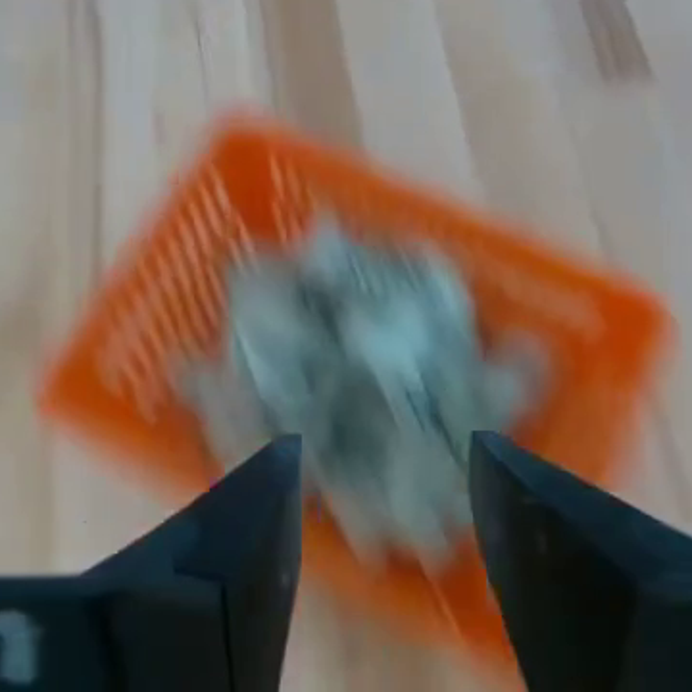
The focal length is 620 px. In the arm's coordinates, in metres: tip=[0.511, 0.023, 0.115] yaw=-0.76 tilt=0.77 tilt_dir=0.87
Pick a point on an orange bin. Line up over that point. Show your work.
Orange bin: pixel (266, 175)
Where the gripper would land: (386, 530)
Error right in the picture ≈ -0.037 m
Error up in the picture ≈ 0.112 m
Picture right, in the arm's axes = (cos(yaw), sin(yaw)) = (cos(-0.76), sin(-0.76)) = (0.725, -0.689)
Picture up, in the arm's axes = (-sin(yaw), cos(yaw)) = (0.689, 0.725)
Move = error right * picture right + error up * picture up = -0.037 * (0.725, -0.689) + 0.112 * (0.689, 0.725) = (0.050, 0.107) m
Target = tip + move = (0.511, 0.023) + (0.050, 0.107) = (0.561, 0.130) m
Distance to move = sqrt(0.050^2 + 0.107^2) = 0.118 m
Lined up already (within 0.02 m)? 0.118 >= 0.02, so no
